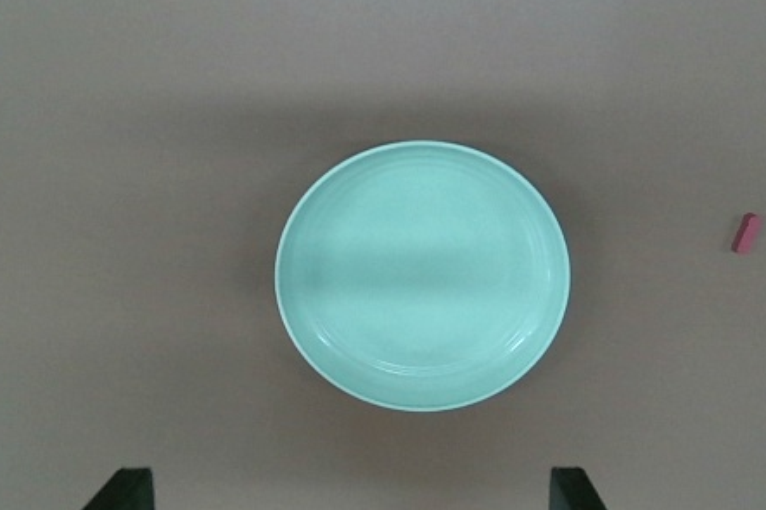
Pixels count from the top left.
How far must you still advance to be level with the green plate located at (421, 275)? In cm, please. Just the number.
30.6
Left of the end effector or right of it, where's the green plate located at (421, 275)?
right
